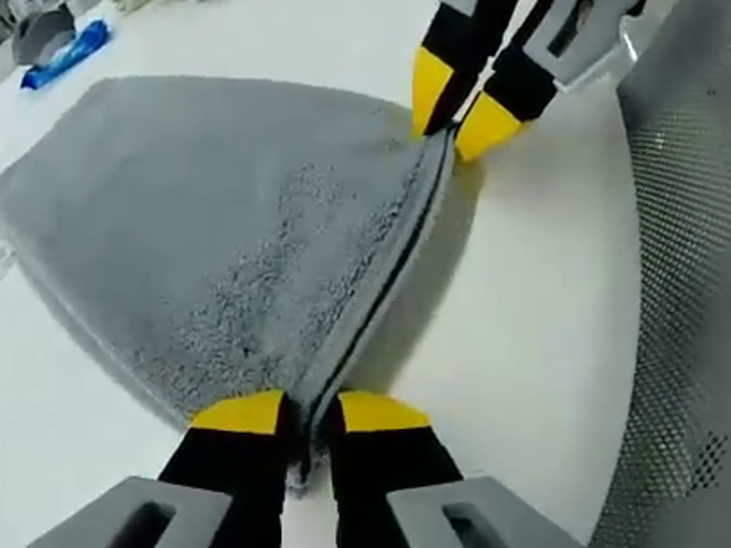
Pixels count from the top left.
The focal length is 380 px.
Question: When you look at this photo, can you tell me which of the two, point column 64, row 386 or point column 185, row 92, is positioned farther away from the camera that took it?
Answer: Point column 185, row 92 is the more distant one.

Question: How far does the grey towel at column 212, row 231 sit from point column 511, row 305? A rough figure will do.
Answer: About 127 mm.

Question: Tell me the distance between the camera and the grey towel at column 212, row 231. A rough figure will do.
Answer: 157 mm.

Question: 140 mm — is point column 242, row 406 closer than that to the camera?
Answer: yes

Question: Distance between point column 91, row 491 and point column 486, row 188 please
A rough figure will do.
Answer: They're about 221 mm apart.

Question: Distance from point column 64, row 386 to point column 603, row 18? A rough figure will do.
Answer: Roughly 271 mm.

